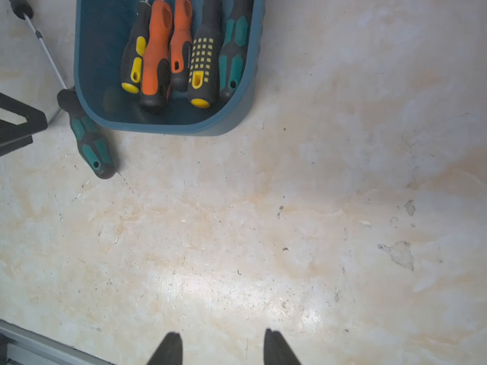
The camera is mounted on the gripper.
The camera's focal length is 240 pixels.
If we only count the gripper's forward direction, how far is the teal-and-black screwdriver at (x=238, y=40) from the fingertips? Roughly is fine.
approx. 173 mm
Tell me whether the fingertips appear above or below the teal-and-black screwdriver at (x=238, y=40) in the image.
below
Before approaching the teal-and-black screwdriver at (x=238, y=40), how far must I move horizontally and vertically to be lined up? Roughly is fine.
right 11 mm; up 112 mm
